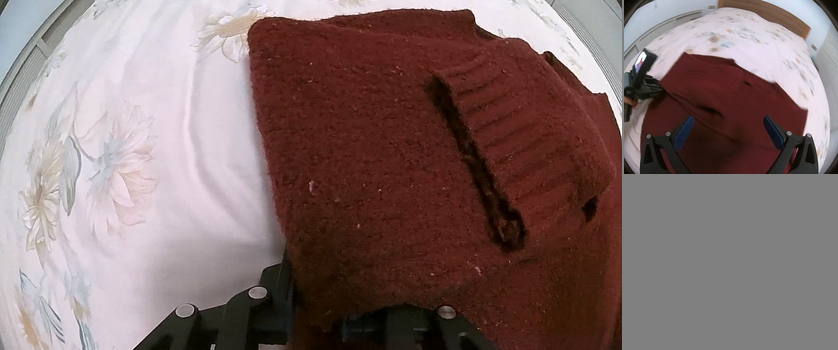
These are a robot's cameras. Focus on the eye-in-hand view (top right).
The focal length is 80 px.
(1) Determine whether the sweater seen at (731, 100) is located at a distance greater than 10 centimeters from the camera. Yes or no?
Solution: yes
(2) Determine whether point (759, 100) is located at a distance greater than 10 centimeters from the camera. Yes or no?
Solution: yes
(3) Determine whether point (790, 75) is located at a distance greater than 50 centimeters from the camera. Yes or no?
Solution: no
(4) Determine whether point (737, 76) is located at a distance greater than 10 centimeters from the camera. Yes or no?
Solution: yes
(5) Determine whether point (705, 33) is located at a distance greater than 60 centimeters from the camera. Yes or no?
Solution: no
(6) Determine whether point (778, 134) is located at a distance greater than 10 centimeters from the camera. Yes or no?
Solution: no
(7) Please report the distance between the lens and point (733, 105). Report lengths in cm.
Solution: ~21.3 centimeters
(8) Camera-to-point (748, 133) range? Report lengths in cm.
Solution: ~17.9 centimeters
